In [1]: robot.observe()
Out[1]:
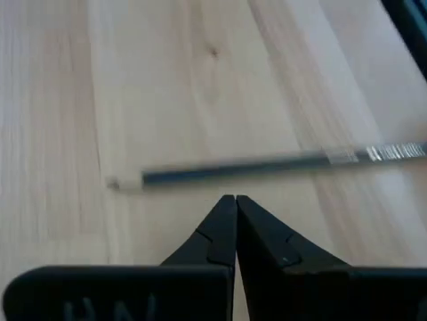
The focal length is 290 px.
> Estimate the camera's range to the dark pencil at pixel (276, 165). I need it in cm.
13.7
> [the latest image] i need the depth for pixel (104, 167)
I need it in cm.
12.5
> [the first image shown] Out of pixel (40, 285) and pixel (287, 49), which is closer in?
pixel (40, 285)
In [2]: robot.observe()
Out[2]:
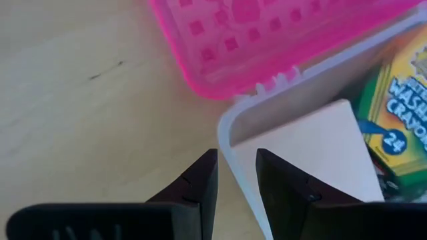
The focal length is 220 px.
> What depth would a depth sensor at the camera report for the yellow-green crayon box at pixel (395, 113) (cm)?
13.3
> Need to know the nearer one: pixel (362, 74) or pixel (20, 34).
pixel (20, 34)
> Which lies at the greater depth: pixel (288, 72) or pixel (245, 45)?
pixel (245, 45)
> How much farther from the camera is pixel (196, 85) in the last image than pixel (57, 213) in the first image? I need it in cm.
2.1
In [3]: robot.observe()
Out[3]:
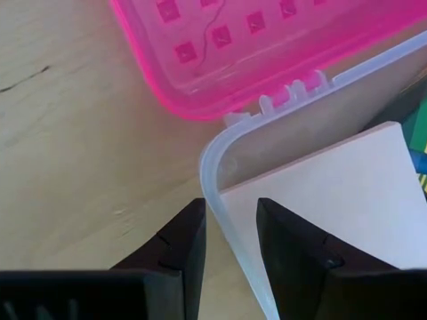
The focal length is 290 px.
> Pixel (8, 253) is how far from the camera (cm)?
11.0
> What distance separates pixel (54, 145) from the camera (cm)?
11.1
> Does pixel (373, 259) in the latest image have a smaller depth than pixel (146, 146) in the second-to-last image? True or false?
True.
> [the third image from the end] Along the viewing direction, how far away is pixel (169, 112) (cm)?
14.0
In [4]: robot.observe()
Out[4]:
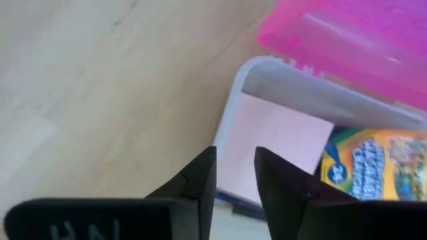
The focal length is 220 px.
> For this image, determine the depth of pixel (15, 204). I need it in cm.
16.2
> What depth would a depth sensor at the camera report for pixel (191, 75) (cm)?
16.1
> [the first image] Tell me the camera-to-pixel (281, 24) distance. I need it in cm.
17.4
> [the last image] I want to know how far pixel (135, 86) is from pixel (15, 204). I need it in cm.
12.8
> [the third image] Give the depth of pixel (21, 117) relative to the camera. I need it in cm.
10.7
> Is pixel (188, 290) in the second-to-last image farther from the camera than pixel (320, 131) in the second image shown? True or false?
False.
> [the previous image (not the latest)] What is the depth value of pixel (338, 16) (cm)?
13.6
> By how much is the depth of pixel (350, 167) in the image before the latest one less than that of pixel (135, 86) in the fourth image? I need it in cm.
4.1
